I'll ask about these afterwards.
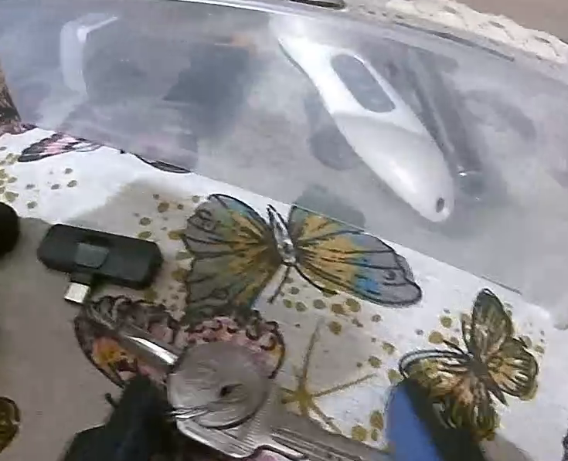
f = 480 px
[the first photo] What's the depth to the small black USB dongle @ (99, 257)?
Looking through the camera, the small black USB dongle @ (99, 257) is about 14.5 centimeters away.
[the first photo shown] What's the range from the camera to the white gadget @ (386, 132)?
Looking through the camera, the white gadget @ (386, 132) is about 12.6 centimeters away.
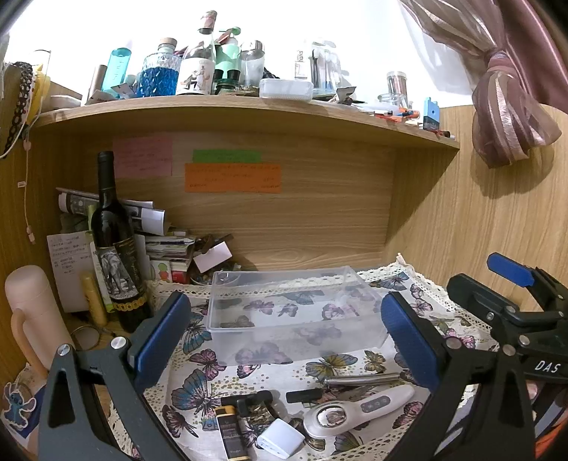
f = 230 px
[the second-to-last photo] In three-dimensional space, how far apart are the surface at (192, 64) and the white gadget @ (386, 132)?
Straight-line distance, the surface at (192, 64) to the white gadget @ (386, 132): 6.2 centimeters.
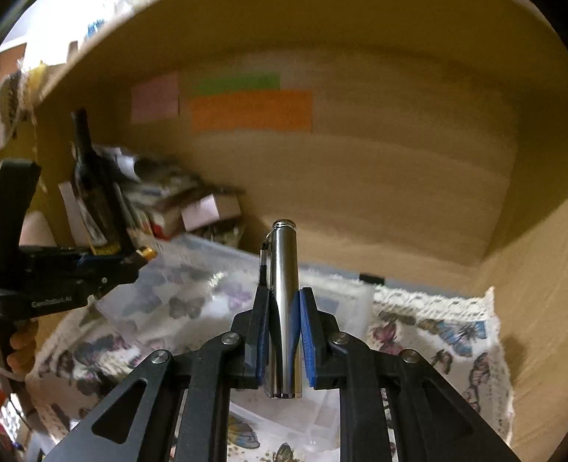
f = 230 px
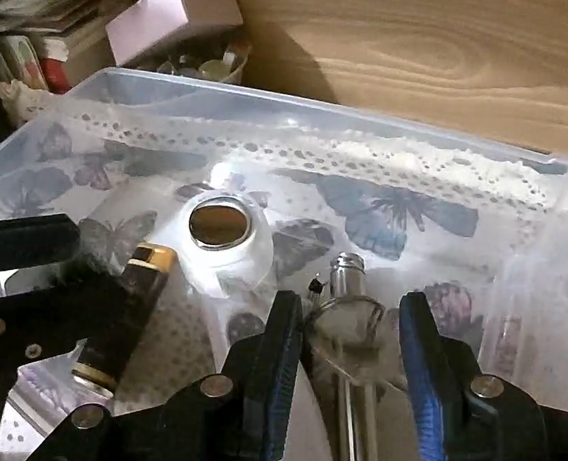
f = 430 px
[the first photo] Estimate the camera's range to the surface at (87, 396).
The depth of the surface at (87, 396) is 11.7 centimeters.
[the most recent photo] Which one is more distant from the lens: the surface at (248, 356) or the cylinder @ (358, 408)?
Of the surface at (248, 356) and the cylinder @ (358, 408), the one sitting further away is the cylinder @ (358, 408).
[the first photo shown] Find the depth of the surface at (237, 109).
The camera sees the surface at (237, 109) at a depth of 14.5 centimeters.
